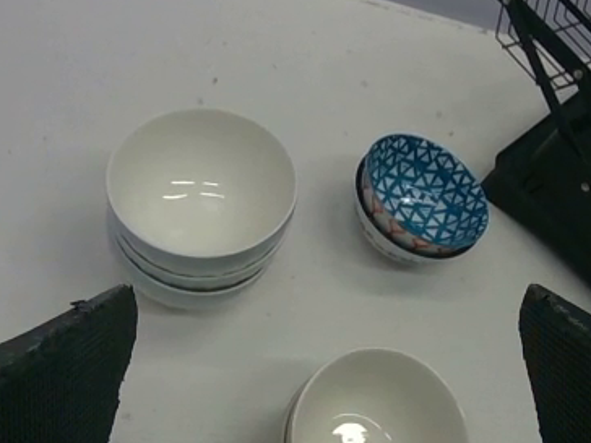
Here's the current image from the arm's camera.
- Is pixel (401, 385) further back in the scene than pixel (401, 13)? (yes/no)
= no
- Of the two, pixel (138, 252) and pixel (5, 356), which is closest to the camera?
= pixel (5, 356)
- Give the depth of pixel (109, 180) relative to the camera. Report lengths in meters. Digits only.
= 0.390
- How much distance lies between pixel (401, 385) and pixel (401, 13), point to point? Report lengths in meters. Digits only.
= 0.512
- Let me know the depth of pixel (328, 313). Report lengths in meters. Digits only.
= 0.506
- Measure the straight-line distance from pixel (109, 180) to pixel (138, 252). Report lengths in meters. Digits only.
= 0.046
